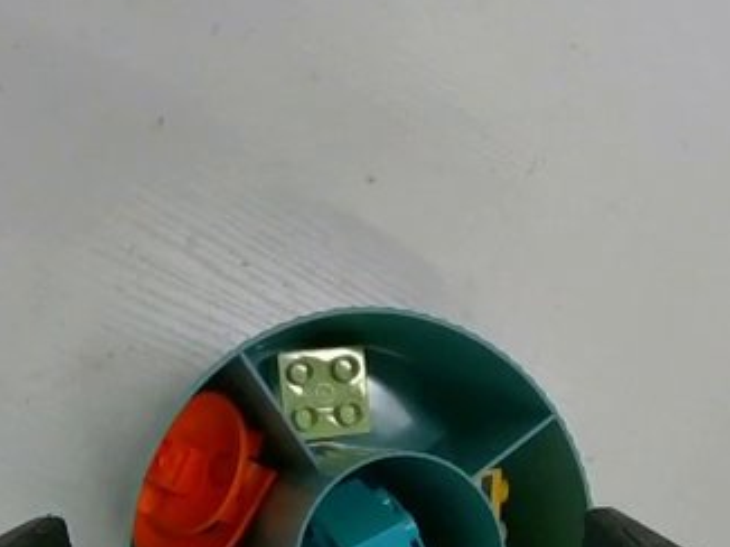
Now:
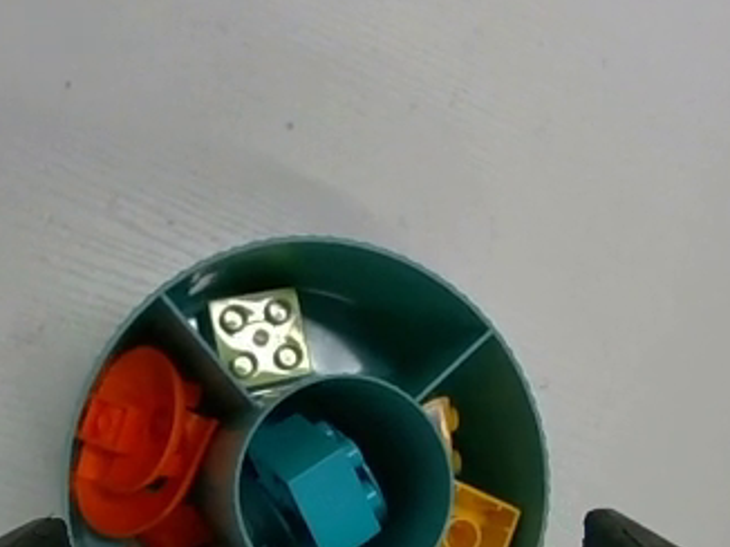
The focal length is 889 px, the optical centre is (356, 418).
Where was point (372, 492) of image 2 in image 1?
out of view
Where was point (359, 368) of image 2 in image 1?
[415, 429]
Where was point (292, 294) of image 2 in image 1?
[359, 353]
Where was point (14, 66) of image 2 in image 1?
[112, 97]
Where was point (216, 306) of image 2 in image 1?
[284, 357]
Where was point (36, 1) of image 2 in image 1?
[140, 36]
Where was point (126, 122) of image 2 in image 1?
[213, 161]
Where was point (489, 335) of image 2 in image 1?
[551, 419]
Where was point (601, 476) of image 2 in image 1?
out of view
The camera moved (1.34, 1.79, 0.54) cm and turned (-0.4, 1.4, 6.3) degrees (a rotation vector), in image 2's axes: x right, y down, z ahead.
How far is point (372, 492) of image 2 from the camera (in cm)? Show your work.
Same point in image 1: out of view, so can't triangulate
Depth by eye ~ 25.9 cm
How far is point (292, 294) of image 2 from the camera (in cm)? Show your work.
Same point in image 1: (359, 353)
Lens distortion: small
With the camera's turn undone = (359, 353) rotated by (0.4, -1.4, -6.3) degrees = (330, 348)
Shift in y = 348 - 294 = 54 px
Pixels from centre = 348 - 418 = -70 px
Depth = (focal length * move down - pixels from centre * move ahead) / shift = (889 * 1.79 - (-70) * 0.54) / 54 = (1591.31 - (-37.8)) / 54 = 1629.11 / 54 = 30.2 cm
